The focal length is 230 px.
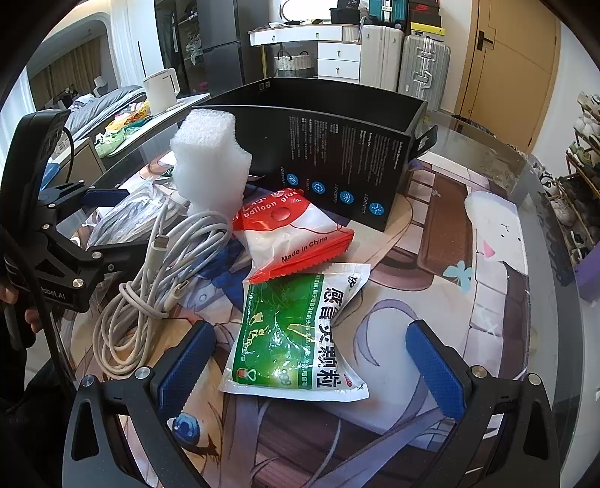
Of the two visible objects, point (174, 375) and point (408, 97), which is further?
point (408, 97)

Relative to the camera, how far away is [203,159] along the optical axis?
0.080m

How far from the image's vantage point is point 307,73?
4.976ft

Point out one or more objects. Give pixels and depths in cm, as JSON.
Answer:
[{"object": "green sachet", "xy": [296, 334], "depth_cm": 10.1}]

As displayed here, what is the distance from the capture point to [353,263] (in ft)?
0.419

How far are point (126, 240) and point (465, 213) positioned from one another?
27.9cm

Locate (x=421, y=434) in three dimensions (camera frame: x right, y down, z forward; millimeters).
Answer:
(55, 87, 81)

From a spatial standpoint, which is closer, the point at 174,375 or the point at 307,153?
the point at 174,375

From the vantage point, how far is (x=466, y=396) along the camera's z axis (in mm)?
53

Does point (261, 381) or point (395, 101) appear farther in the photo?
point (395, 101)

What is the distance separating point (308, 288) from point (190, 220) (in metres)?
0.071

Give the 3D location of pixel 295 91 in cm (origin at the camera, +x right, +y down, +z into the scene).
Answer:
(-1.8, -18.7, 20.5)

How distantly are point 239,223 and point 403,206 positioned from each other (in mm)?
127

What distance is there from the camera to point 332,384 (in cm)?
8.9

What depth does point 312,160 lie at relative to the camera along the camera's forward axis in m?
0.139

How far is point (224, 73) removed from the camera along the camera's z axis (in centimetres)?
157.8

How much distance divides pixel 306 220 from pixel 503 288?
0.152 meters

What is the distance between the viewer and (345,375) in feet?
0.304
